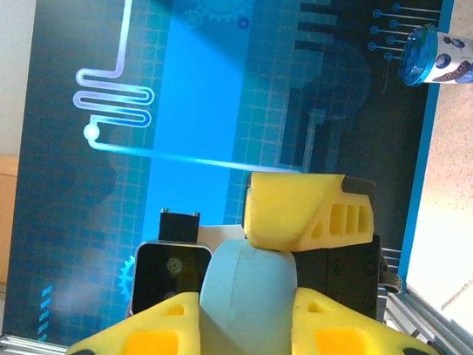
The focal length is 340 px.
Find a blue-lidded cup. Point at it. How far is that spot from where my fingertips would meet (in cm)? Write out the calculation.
Where the fingertips would meet: at (246, 311), depth ≈ 9.3 cm
Blue-lidded cup: at (435, 57), depth ≈ 51.1 cm
Ahead = object depth - fingertip depth = 51.1 - 9.3 = 41.8 cm
Right of the fingertips ≈ 29.1 cm
Down from the fingertips ≈ -22.8 cm
Total distance = √(ahead² + right² + down²) = √(41.8² + 29.1² + (-22.8)²) = 55.8 cm
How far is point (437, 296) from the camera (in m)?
0.569
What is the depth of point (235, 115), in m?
0.792
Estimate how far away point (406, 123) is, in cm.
76.0
